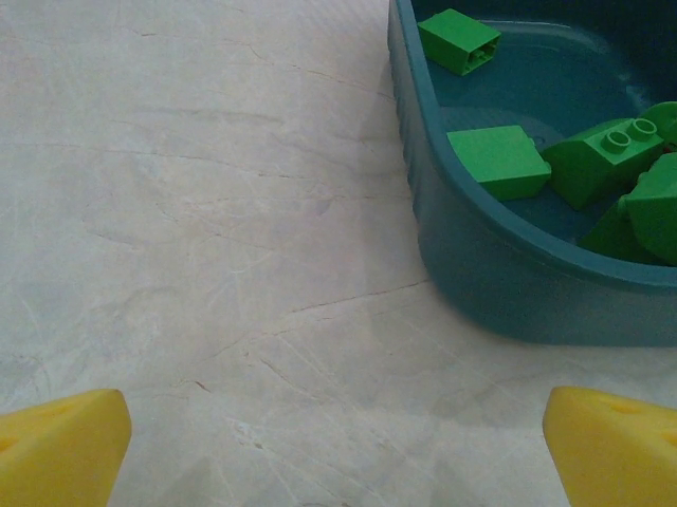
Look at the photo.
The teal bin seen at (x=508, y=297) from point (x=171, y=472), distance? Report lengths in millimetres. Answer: about 112 millimeters
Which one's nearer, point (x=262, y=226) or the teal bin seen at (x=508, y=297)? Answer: the teal bin seen at (x=508, y=297)
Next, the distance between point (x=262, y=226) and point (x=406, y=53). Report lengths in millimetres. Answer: about 86 millimeters
